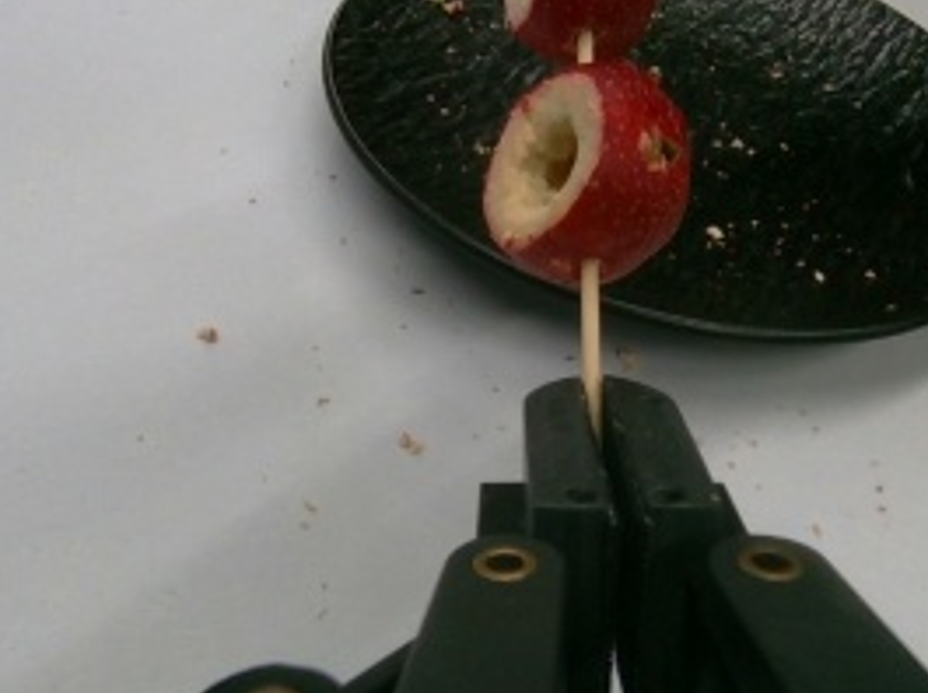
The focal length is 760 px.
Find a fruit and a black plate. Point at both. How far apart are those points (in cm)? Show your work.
Fruit: at (590, 162), depth ~ 8.6 cm
Black plate: at (866, 194), depth ~ 22.0 cm
Gap in the image plane ~ 9.9 cm
Depth gap = 22.0 - 8.6 = 13.4 cm
Total distance = sqrt(gap in the image plane**2 + depth gap**2) = sqrt(9.9**2 + 13.4**2) = 16.7 cm
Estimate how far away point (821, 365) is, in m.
0.192
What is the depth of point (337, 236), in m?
0.199
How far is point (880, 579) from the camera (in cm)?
15.7
